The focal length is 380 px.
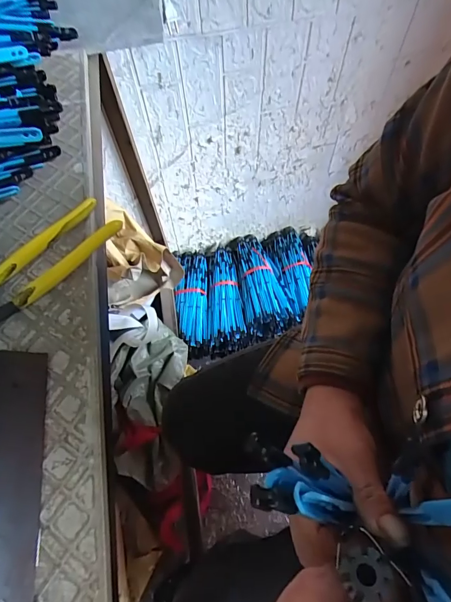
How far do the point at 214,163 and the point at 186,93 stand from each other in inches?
7.32

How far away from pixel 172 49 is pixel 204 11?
81 mm

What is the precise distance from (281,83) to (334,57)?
102 mm

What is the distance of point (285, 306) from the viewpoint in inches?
39.52

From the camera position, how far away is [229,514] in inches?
35.45

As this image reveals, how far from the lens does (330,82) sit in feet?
2.409

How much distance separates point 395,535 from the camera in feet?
0.634

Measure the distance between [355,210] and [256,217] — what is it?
78.9cm

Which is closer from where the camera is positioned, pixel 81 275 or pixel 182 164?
pixel 81 275

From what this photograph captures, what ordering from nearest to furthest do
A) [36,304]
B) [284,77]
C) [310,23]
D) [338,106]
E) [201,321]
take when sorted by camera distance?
[36,304] < [310,23] < [284,77] < [338,106] < [201,321]

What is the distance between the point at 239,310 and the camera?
102.1 centimetres

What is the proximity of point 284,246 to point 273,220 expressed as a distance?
0.085 metres

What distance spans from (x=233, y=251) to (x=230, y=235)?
5.0 centimetres

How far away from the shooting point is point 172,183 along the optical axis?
3.026 feet

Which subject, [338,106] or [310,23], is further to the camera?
[338,106]

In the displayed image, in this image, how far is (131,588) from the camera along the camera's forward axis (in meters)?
0.830

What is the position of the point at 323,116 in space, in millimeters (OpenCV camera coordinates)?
(209, -395, 809)

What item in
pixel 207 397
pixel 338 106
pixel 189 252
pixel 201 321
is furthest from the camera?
pixel 189 252

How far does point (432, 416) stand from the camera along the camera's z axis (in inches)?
7.08

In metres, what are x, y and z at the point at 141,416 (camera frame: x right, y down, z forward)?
(-0.197, 0.271, 0.887)

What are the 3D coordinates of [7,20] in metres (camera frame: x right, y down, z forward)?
(-0.206, -0.264, 0.356)

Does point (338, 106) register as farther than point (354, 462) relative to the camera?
Yes

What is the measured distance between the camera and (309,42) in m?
0.652
